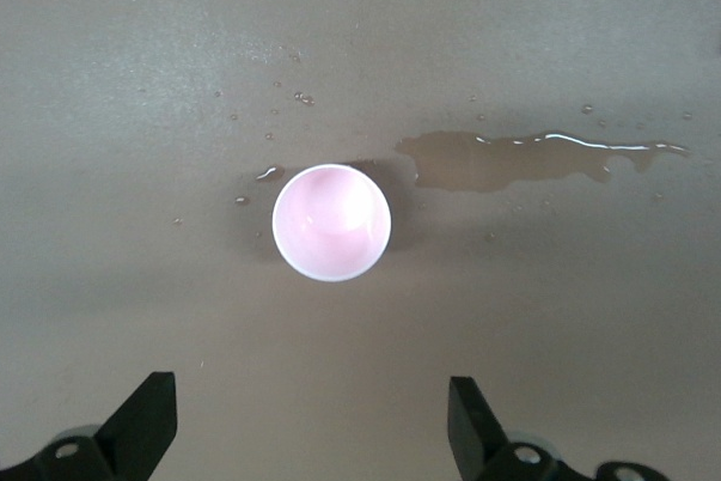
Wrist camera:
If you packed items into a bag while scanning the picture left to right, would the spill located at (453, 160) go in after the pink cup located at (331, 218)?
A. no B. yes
B
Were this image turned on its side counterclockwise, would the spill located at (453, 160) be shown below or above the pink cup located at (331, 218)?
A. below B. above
B
